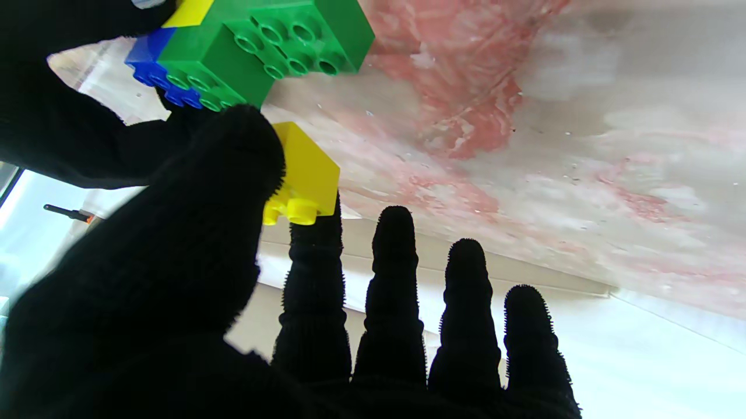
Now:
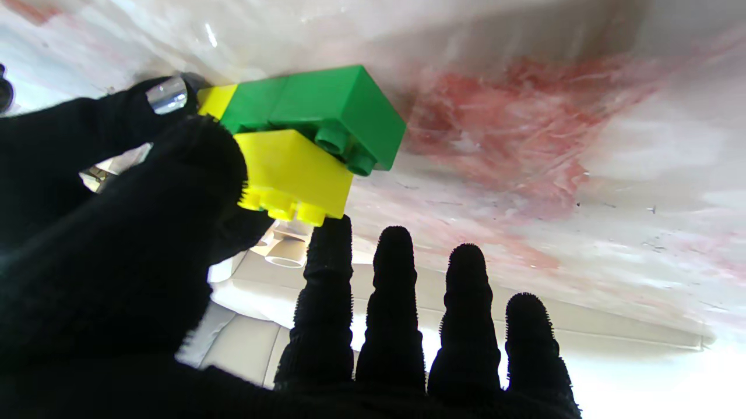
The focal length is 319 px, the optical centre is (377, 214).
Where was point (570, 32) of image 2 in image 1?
out of view
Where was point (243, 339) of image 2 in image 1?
hidden
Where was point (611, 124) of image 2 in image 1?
[538, 37]
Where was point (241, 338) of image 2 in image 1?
hidden
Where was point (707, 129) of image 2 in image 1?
[606, 43]
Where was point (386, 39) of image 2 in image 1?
out of view
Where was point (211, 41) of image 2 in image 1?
out of view
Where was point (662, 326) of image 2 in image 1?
[580, 277]
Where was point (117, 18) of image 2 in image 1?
out of view
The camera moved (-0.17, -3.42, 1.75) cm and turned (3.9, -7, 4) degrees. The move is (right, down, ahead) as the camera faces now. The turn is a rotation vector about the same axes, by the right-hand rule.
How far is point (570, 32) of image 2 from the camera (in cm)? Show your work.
Same point in image 1: out of view, so can't triangulate
Depth ≈ 7.1 cm
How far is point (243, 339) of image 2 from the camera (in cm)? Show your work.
Same point in image 1: hidden, so can't triangulate
Depth ≈ 58.7 cm
